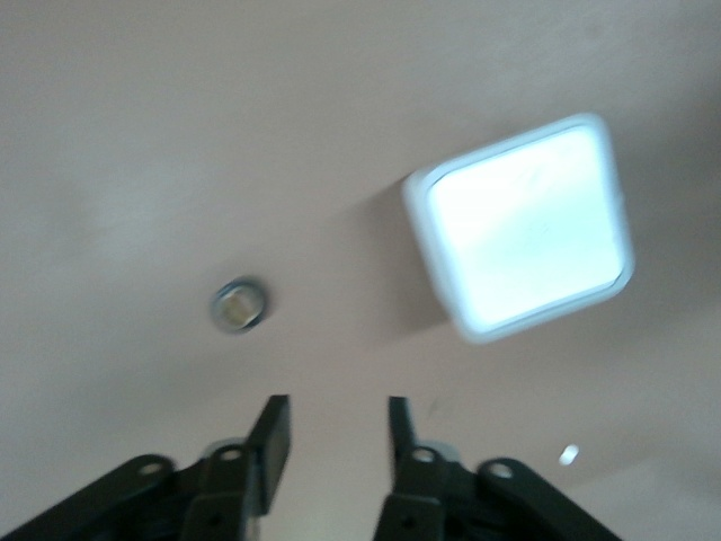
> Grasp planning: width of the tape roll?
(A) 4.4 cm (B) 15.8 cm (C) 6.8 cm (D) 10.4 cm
C
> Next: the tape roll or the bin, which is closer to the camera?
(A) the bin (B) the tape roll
A
